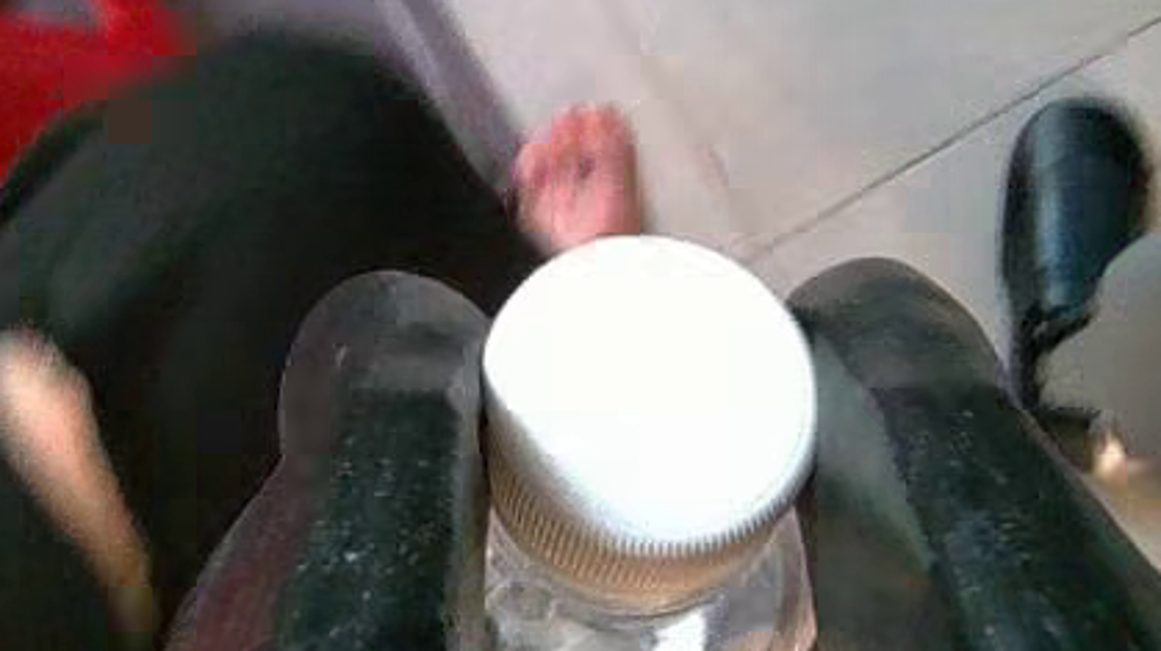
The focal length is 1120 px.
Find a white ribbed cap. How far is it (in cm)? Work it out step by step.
Pixel: (647, 372)
Endpoints: (641, 239), (661, 604)
Apparent size = √((661 − 641)² + (604 − 239)²) = 366 px
Actual size ≈ 3.0 cm
Depth = focal length × actual size / apparent size = 1120 × 3.0 / 366 = 9.2 cm
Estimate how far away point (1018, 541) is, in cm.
6.1
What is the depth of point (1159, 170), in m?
0.601
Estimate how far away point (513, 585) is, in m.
0.100
